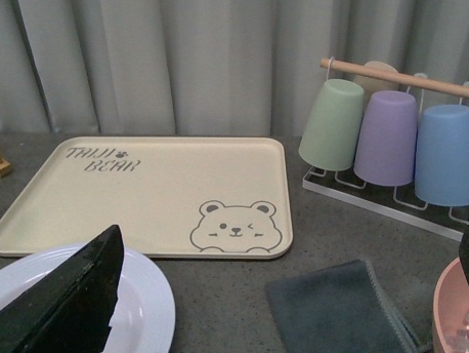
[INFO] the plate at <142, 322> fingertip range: 34.0 cm
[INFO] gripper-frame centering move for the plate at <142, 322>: 11.0 cm left / 27.1 cm down
